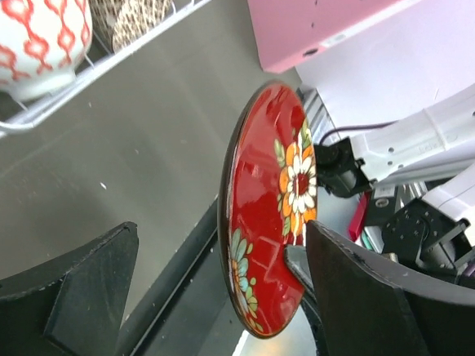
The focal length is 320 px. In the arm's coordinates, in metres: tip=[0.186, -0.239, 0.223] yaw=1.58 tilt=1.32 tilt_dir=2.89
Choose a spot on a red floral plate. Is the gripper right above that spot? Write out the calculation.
Red floral plate: at (268, 189)
Spot straight below the gripper: (220, 228)
Offset right in the image ≈ 0.059 m
Offset up in the image ≈ 0.037 m
Image right, in the arm's axes = (cos(yaw), sin(yaw)) = (cos(1.58), sin(1.58)) = (-0.009, 1.000)
Image up, in the arm's axes = (-sin(yaw), cos(yaw)) = (-1.000, -0.009)
Move = offset right * image right + offset up * image up = 0.059 * (-0.009, 1.000) + 0.037 * (-1.000, -0.009) = (-0.038, 0.059) m
Goal = tip + move = (0.186, -0.239) + (-0.038, 0.059) = (0.148, -0.180) m
Distance to move = sqrt((-0.038)^2 + 0.059^2) = 0.070 m
Lined up (within 0.02 m)? 0.070 >= 0.02, so no
